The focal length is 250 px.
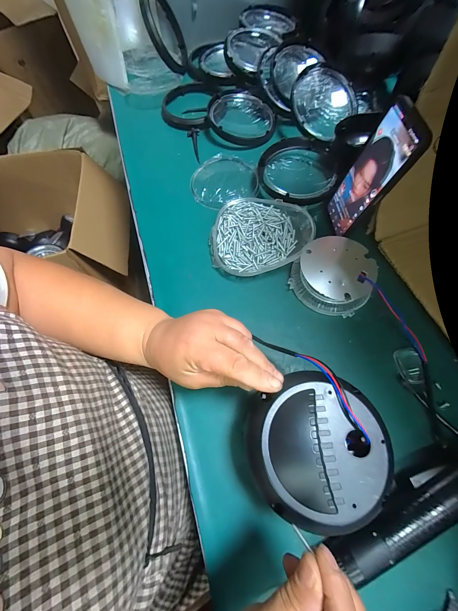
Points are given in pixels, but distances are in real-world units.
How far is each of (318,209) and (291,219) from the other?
2.28 inches

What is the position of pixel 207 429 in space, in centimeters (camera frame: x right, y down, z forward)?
(-2.6, 15.3, 31.2)

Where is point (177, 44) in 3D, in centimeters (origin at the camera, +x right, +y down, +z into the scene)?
(-12.6, -64.5, 62.6)

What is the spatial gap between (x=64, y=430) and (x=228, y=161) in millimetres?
481

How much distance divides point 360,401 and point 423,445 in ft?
0.424

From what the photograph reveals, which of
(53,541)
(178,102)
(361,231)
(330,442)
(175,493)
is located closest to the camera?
(53,541)

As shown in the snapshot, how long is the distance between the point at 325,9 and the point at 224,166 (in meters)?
0.423

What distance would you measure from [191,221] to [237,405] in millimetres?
649

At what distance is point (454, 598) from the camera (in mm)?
235

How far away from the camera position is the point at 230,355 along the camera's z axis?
22.2cm

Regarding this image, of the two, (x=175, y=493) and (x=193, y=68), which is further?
(x=193, y=68)

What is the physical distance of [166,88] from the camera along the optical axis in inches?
22.14

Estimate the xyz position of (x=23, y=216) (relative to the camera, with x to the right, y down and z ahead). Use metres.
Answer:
(-0.885, -0.383, 1.088)

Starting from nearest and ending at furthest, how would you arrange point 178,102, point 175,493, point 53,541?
point 53,541 → point 175,493 → point 178,102

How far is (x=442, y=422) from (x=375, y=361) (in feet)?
0.307

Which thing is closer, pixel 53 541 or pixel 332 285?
pixel 53 541

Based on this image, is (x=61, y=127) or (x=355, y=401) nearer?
(x=355, y=401)

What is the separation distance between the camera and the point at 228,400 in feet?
1.042

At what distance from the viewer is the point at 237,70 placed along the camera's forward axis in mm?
537

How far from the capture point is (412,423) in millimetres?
298

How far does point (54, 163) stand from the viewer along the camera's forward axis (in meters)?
0.928

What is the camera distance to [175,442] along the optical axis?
0.324 meters

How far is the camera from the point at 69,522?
0.593 feet
